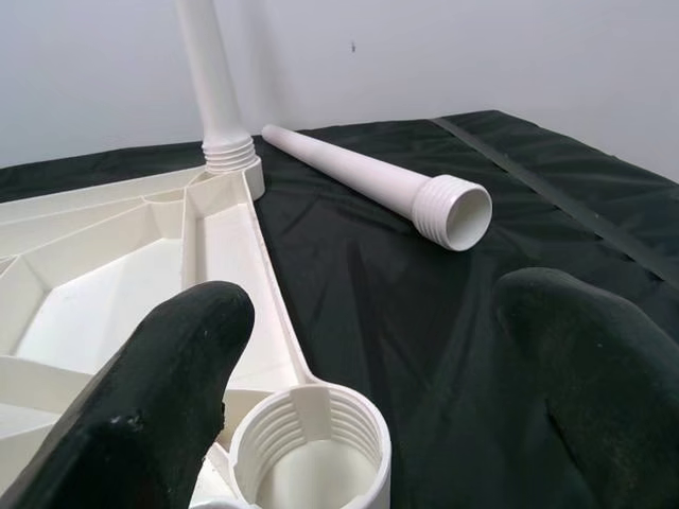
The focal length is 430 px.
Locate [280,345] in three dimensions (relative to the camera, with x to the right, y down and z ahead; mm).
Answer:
(-34, 55, 245)

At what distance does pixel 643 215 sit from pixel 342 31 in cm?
41.8

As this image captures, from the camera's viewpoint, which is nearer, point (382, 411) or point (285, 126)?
point (382, 411)

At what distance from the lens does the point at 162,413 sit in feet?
0.202

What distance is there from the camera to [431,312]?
26.7cm

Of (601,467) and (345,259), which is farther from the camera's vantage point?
(345,259)

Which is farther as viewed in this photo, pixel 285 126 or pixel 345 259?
pixel 285 126

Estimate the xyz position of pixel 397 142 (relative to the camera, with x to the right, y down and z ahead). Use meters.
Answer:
(0.074, -0.137, 0.550)

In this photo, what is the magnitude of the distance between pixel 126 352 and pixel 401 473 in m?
0.149

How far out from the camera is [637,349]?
6.4cm

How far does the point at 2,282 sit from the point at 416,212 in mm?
290

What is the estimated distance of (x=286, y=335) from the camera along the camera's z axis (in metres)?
0.229

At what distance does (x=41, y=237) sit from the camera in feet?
1.089

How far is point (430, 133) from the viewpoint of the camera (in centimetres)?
57.2

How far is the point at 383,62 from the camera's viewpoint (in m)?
0.586

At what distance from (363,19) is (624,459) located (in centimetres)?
59.7

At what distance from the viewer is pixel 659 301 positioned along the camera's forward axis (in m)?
0.258

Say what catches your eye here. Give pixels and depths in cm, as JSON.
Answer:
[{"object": "empty socket", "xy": [307, 445], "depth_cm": 18.6}]
